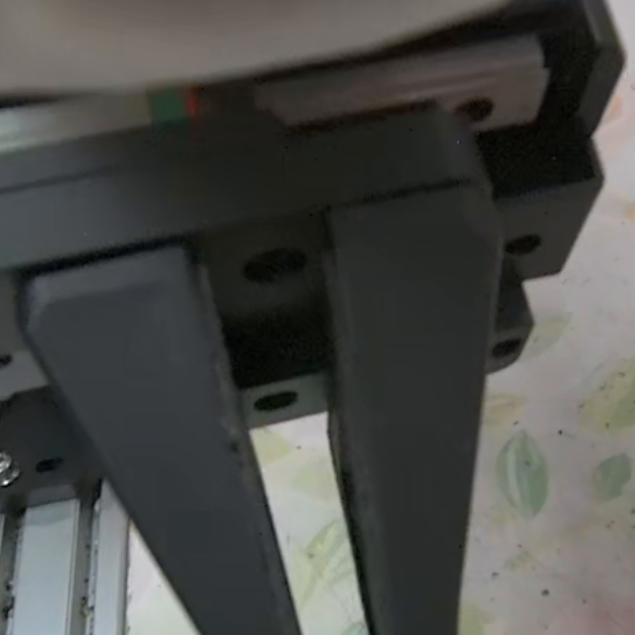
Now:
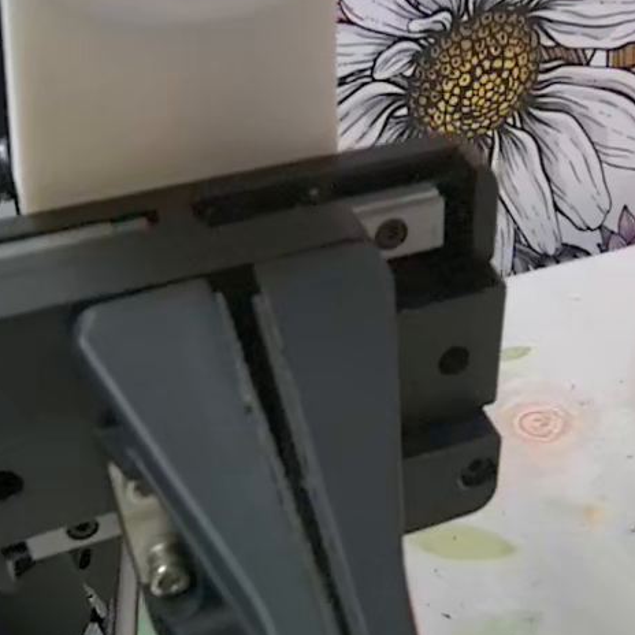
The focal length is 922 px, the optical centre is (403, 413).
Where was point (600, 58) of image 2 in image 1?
out of view
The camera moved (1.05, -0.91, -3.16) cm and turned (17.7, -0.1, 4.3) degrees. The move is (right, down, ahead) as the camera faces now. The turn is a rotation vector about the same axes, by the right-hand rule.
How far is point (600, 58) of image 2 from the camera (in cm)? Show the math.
In image 1: out of view, so can't triangulate
Estimated depth ≈ 68.2 cm
